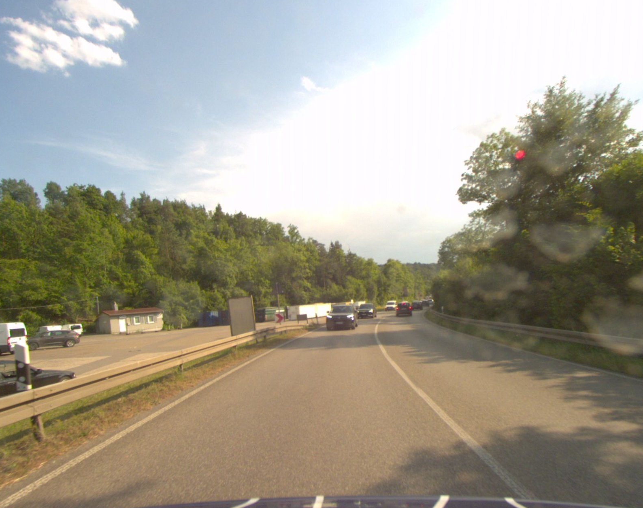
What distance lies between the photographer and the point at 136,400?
6.83 metres

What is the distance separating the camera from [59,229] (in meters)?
71.9

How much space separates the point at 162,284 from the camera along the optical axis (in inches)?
2696

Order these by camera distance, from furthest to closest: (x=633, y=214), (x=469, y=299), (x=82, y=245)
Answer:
(x=82, y=245), (x=469, y=299), (x=633, y=214)

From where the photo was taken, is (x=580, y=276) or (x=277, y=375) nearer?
(x=277, y=375)

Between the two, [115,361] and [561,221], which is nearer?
[561,221]

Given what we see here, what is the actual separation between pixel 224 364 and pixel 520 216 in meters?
17.0

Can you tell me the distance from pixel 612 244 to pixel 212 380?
1238 centimetres

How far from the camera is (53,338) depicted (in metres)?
31.1

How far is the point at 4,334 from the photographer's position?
86.9ft

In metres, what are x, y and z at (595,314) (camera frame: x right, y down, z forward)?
(8.49, 1.92, 11.32)

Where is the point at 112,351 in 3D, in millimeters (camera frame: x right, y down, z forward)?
(-14788, 6910, 25125)

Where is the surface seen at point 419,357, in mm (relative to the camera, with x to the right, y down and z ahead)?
(2995, 3203, 10949)

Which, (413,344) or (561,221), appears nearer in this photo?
(413,344)

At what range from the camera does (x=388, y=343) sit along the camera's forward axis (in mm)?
15394

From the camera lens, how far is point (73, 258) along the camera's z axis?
65.0 meters

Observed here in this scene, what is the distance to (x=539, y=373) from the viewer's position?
810 centimetres

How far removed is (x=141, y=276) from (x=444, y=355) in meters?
68.6

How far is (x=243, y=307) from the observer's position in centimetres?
1734

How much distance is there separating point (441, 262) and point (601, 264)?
222 ft

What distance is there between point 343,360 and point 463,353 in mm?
4082

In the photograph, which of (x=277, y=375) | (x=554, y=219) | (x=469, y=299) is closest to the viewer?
(x=277, y=375)

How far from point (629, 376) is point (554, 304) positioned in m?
5.84
